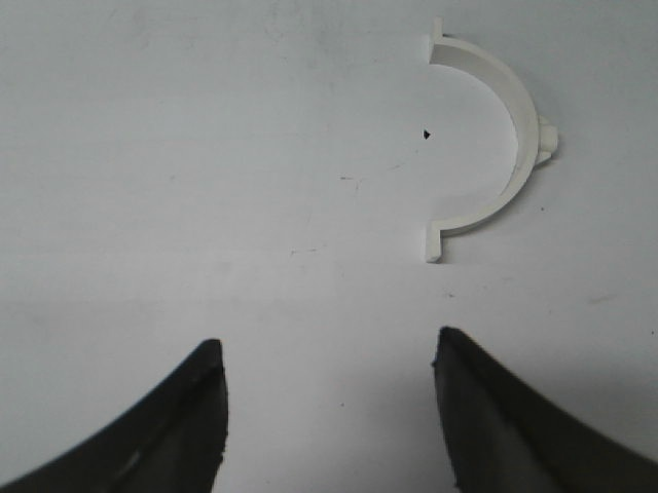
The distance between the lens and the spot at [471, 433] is 3.7 inches.
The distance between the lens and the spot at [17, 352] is 11.8 inches.
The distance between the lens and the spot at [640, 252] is 11.6 inches.
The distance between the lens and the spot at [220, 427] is 4.2 inches.
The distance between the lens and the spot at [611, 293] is 11.4 inches.
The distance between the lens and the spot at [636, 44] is 12.7 inches.
